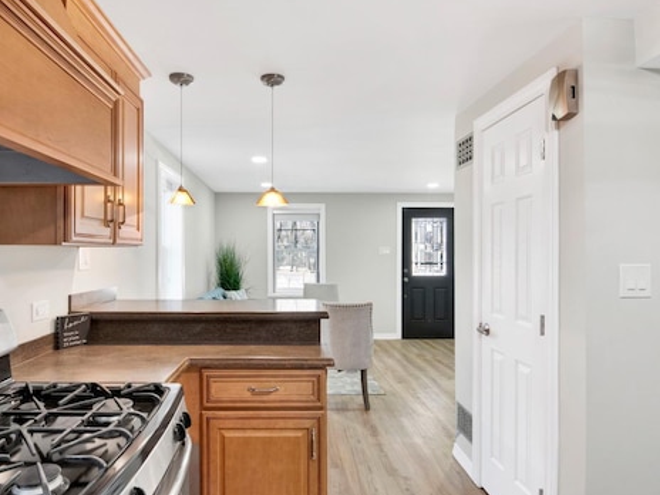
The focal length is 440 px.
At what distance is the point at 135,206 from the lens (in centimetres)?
209

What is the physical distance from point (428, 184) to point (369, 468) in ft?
13.7

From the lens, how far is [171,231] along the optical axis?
421cm

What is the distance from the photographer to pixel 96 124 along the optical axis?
4.11 feet

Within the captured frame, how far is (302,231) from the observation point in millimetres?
6815

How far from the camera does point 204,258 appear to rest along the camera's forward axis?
5.66m

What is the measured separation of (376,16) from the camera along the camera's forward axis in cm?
175

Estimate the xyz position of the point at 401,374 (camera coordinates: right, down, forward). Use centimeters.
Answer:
(77, 139, 480)

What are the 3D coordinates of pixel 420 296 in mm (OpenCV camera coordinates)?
(1360, 758, 6811)

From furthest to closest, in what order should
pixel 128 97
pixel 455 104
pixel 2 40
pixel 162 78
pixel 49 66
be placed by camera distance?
pixel 455 104
pixel 162 78
pixel 128 97
pixel 49 66
pixel 2 40

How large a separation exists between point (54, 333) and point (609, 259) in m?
2.31

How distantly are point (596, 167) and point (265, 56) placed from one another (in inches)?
57.8

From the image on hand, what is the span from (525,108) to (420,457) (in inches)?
84.7

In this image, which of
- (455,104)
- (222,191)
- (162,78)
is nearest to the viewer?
(162,78)

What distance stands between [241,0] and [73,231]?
1.04 m

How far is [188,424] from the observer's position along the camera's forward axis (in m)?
1.29

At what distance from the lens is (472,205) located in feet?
8.90

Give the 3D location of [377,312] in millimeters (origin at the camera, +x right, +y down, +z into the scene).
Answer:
(711, 997, 6755)

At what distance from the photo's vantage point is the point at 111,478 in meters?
0.78

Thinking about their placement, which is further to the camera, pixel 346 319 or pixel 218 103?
pixel 346 319

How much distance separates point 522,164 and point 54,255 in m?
2.21

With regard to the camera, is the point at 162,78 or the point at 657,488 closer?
the point at 657,488

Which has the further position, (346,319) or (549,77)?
(346,319)
